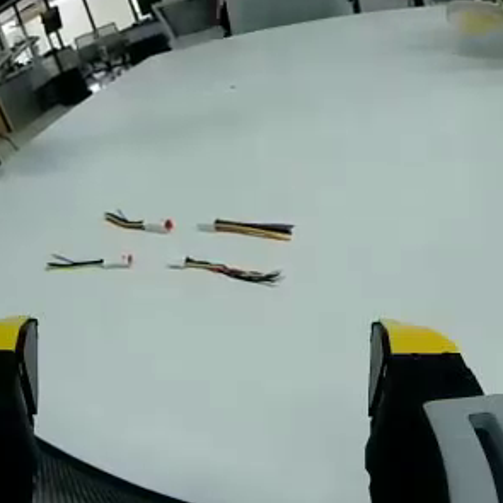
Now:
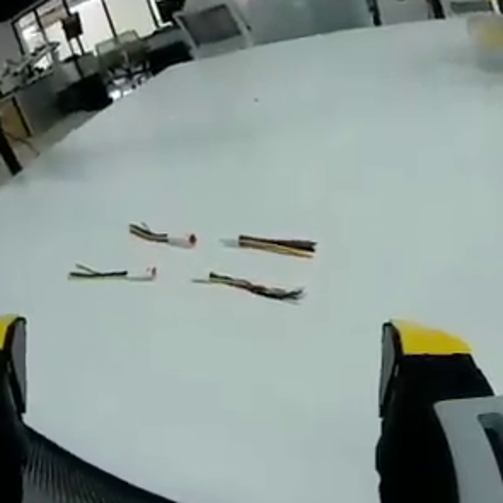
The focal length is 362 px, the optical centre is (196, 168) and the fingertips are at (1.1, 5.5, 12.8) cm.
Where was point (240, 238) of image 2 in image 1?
[216, 223]
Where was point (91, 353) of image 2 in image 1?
[70, 343]
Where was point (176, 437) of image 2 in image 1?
[156, 425]
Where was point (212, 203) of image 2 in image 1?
[189, 191]
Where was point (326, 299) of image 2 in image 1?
[303, 281]
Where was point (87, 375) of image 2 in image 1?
[67, 366]
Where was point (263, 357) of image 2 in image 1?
[241, 341]
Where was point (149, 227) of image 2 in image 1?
[124, 215]
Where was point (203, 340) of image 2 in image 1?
[181, 325]
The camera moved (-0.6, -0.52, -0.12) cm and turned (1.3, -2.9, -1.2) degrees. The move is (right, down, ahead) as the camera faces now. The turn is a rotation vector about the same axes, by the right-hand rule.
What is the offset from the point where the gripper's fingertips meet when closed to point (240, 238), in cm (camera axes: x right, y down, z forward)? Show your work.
Same point in image 1: (216, 223)
Lens distortion: small
Corrected for the turn = (216, 223) rotated by (-1.3, 2.9, 1.2) degrees = (233, 232)
Shift in x = 233 - 240 = -7 px, too small to triangulate
Estimated depth ≈ 31.0 cm
Right of the camera ≈ 3.9 cm
Down from the camera ≈ 6.2 cm
Offset = (right, down, depth) - fingertips = (3.9, 6.2, 31.0) - (1.1, 5.5, 12.8) = (2.8, 0.7, 18.2) cm
Would closing now pinch that exact spot? no
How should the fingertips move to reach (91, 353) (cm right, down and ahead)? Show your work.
Same point in image 1: (70, 343)
Lens distortion: too large to triangulate
Estimated depth ≈ 24.1 cm
Right of the camera ≈ -8.0 cm
Down from the camera ≈ 14.1 cm
Offset = (right, down, depth) - fingertips = (-8.0, 14.1, 24.1) - (1.1, 5.5, 12.8) = (-9.1, 8.6, 11.3) cm
Would closing now pinch that exact spot? no
